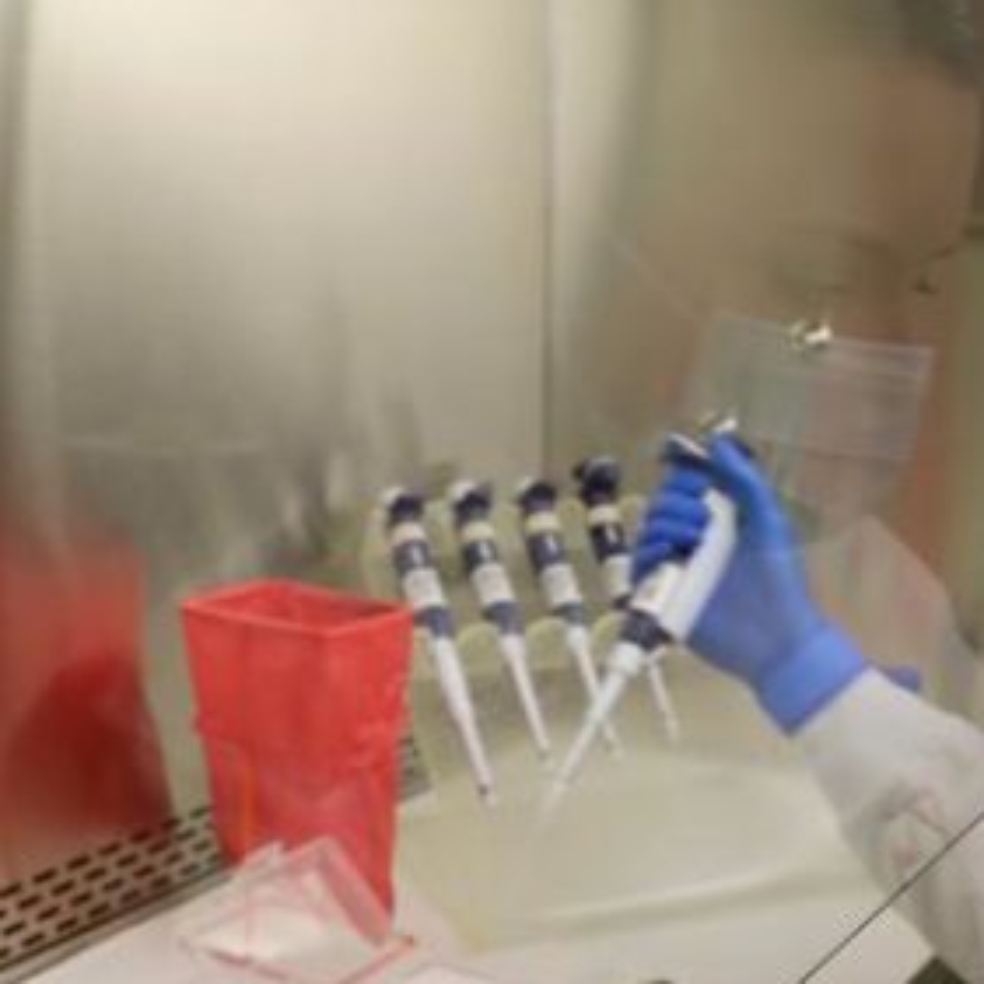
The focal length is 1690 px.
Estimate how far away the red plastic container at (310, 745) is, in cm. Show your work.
Opposite edges: (382, 599), (384, 908)
Physical size: about 22.2 cm
Size in the image = sqrt((384 - 382)^2 + (908 - 599)^2) = 309 px
Depth = focal length * physical size / size in the image = 1690 * 22.2 / 309 = 121.4 cm
